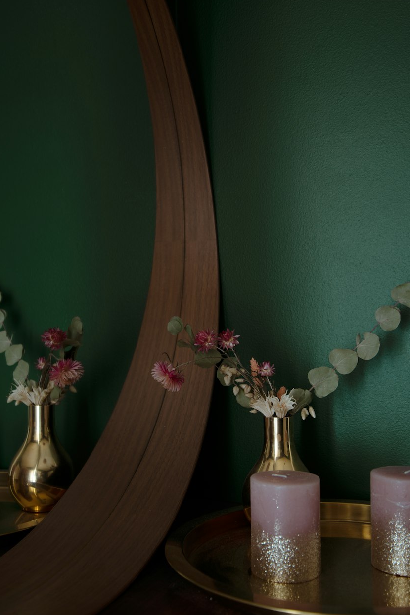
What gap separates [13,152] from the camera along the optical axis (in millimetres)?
1152

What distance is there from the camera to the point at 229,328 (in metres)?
0.95

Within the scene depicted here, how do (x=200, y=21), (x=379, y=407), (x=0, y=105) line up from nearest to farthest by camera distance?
(x=379, y=407)
(x=200, y=21)
(x=0, y=105)

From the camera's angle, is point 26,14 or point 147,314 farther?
point 26,14

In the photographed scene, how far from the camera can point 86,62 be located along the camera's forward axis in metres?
1.08

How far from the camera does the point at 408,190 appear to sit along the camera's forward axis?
0.81 meters

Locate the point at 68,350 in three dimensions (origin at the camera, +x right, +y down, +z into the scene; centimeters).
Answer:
(-22, 7, 97)

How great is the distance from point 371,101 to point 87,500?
26.8 inches

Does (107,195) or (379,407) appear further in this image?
(107,195)

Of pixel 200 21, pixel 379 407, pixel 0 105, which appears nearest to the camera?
pixel 379 407

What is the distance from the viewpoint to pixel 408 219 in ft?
2.65

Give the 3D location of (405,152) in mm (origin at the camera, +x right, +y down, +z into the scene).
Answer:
(272, -211, 811)

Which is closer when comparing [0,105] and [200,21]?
[200,21]

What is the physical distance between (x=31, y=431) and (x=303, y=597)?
1.64 feet

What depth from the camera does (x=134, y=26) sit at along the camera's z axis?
947 millimetres

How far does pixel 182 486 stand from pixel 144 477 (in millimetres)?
62

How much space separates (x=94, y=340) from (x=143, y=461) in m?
0.29

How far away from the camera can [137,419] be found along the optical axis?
0.89 m

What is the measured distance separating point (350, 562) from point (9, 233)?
33.3 inches

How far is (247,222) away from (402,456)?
1.36 ft

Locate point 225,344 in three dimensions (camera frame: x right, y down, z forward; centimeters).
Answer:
(3, 5, 78)

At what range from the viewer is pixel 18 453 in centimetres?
91

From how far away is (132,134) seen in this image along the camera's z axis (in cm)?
103
